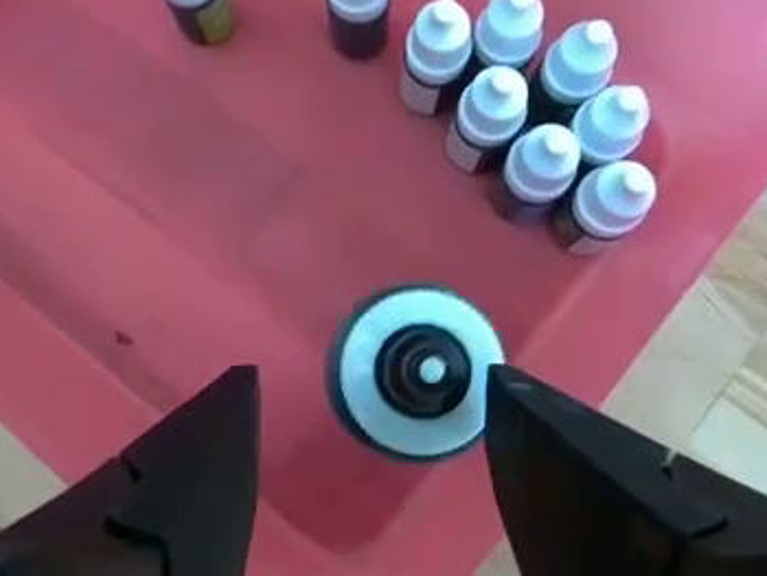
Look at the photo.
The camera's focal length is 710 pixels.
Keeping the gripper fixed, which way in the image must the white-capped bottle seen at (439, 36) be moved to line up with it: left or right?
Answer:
Left
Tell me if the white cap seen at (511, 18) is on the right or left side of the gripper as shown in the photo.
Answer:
Right
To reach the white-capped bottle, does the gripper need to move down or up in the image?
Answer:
Up
